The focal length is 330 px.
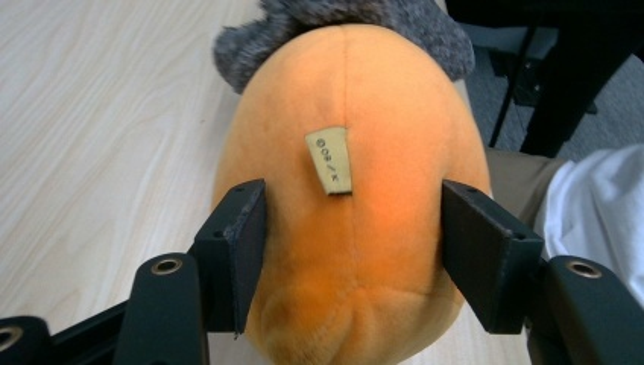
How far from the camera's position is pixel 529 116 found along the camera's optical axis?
119.0cm

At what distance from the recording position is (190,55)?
0.288 m

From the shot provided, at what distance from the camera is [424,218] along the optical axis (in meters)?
0.084

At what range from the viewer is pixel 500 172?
0.367m

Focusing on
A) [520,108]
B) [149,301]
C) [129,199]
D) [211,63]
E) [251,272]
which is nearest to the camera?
[149,301]

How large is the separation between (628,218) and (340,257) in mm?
302

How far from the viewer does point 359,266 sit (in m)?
0.078

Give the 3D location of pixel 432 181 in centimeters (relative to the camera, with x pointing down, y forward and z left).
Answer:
(0.0, 8.7, -2.9)

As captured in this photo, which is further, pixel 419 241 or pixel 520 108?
pixel 520 108

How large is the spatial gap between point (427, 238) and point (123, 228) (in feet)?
0.597

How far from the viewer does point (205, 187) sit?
212 millimetres

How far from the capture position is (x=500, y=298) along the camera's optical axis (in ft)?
0.223

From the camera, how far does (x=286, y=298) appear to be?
0.085m

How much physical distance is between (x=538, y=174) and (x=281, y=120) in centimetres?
36.2

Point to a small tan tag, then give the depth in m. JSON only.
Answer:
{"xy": [330, 158], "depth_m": 0.092}

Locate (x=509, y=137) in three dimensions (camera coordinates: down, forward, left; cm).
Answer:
(-15.6, 113.5, -64.9)

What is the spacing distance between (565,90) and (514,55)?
1.160 m

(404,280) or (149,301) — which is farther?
(404,280)
